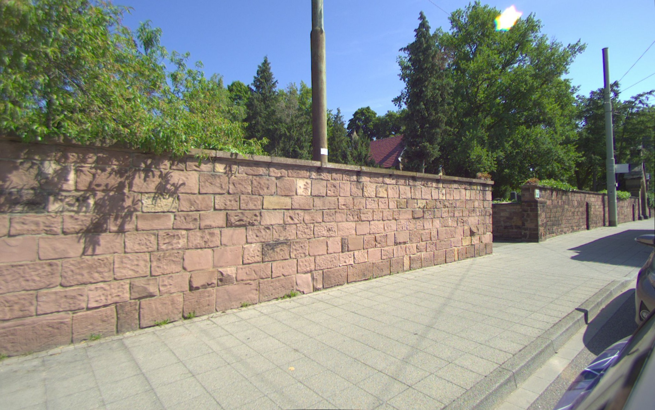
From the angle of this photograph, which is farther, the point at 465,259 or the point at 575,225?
the point at 575,225

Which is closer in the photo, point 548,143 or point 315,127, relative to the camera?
point 315,127

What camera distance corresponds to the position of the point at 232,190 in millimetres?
4357

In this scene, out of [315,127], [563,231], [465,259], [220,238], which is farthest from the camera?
[563,231]

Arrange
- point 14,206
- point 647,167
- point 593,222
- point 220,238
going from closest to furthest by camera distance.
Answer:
point 14,206 < point 220,238 < point 593,222 < point 647,167

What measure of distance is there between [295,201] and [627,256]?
9600 millimetres

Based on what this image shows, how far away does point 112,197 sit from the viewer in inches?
138

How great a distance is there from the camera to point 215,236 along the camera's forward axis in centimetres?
420

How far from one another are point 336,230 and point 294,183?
3.64 ft

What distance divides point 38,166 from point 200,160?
56.9 inches

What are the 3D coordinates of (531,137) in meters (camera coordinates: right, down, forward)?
(17.40, -5.09, 28.29)

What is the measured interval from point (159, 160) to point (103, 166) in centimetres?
54

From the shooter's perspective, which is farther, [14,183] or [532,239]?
[532,239]

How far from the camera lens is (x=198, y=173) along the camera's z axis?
409 cm

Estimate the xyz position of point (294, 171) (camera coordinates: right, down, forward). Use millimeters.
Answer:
(-419, -426, 5026)

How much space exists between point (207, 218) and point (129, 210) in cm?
85

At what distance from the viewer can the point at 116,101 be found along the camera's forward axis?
10.2 feet

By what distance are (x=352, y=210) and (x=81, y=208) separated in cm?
379

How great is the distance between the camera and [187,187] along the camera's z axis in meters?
4.00

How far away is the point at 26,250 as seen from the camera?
306 centimetres

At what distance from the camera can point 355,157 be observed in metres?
30.0

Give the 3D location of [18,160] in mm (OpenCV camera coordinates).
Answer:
(-2718, -348, 3027)

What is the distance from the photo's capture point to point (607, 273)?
22.1ft
